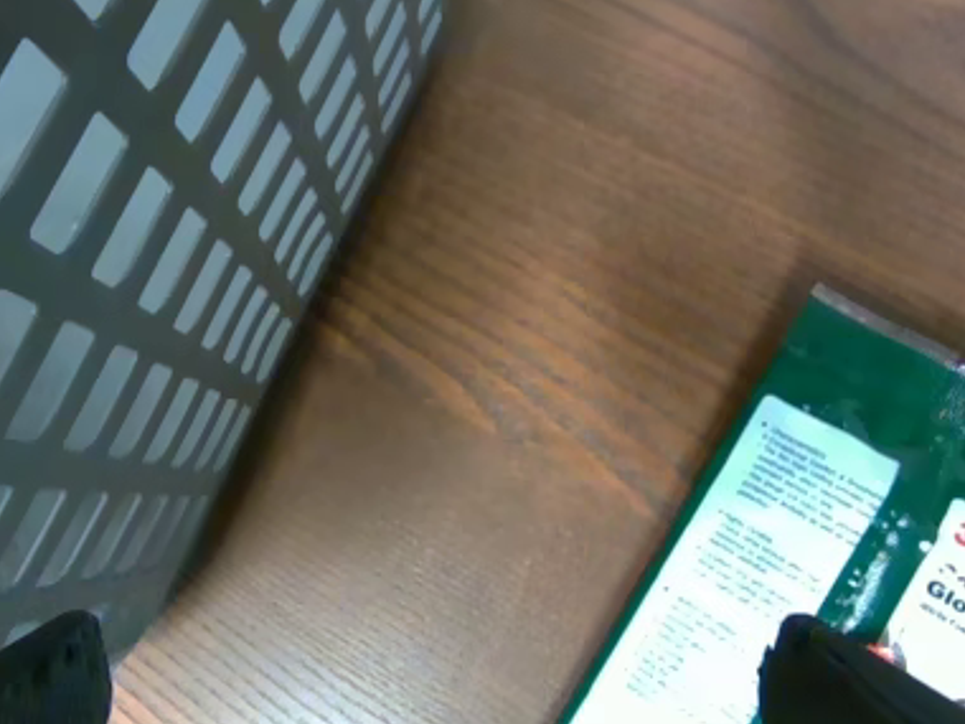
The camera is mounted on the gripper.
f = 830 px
| the green glove package @ [920, 509] horizontal side vs hand | right |
| the green glove package @ [920, 509] offset from the fingertips along pointing direction (cm) | 16.0 |
